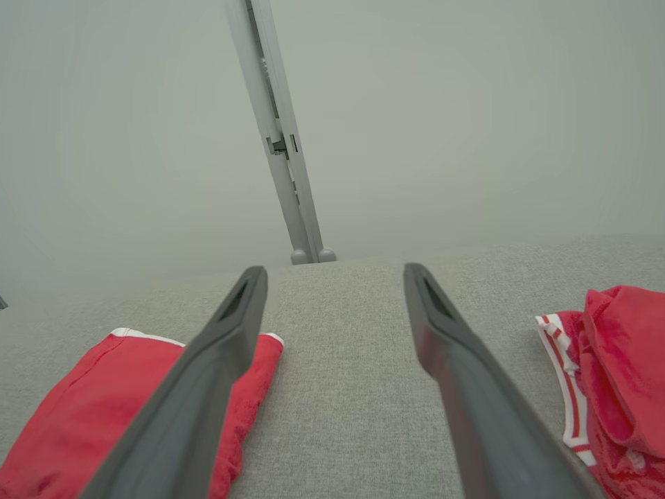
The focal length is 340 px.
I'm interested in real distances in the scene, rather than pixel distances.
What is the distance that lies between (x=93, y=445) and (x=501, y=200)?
728mm

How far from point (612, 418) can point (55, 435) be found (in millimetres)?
340

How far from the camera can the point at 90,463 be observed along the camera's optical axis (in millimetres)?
190

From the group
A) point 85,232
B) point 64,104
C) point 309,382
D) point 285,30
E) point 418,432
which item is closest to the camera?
point 418,432

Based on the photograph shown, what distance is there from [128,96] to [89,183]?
0.249m

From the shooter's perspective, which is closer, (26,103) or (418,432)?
(418,432)

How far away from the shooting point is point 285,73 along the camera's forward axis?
630mm

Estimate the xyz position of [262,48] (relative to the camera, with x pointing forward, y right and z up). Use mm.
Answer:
(623, -130, 372)

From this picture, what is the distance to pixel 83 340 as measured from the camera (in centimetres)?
39.9

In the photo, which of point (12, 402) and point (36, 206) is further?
point (36, 206)

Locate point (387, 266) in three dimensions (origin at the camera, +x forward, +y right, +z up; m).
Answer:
(0.435, 0.070, -0.022)

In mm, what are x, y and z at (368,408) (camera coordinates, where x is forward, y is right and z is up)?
(252, 27, -117)

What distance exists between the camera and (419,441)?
225 millimetres

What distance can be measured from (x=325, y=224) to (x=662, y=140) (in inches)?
25.52

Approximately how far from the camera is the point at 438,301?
0.091 m

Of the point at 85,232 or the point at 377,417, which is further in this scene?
the point at 85,232

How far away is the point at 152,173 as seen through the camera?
2.512 feet

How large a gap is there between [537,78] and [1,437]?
0.859 meters

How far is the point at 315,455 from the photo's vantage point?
0.747ft

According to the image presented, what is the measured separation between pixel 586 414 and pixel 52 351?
0.527 metres

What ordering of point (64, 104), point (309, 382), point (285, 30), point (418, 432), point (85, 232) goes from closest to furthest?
1. point (418, 432)
2. point (309, 382)
3. point (285, 30)
4. point (64, 104)
5. point (85, 232)

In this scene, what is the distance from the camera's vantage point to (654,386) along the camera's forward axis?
0.186 metres

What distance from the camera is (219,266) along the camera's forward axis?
2.828 feet
